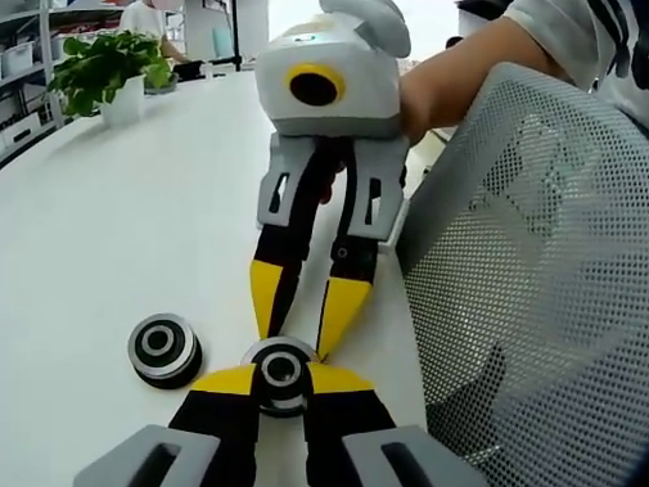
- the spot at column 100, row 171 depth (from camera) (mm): 318
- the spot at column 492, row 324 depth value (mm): 149
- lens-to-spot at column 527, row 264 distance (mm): 141
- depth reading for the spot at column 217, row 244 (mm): 212
